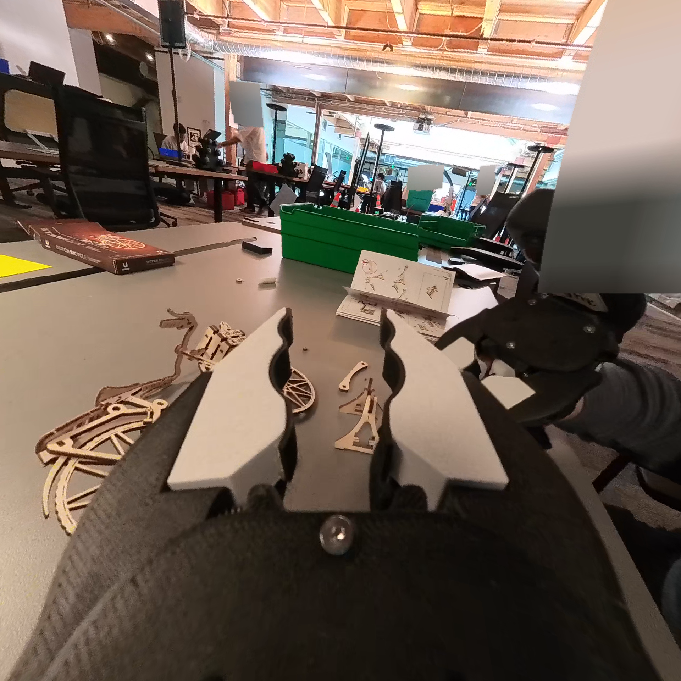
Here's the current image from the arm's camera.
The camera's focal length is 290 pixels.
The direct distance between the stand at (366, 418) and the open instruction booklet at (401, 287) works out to 12 inches.
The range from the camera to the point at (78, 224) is 19 inches.
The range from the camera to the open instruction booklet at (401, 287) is 19 inches.
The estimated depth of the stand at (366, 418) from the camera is 9 inches.
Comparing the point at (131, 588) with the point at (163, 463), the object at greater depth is the point at (163, 463).
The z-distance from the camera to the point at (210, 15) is 182 inches.
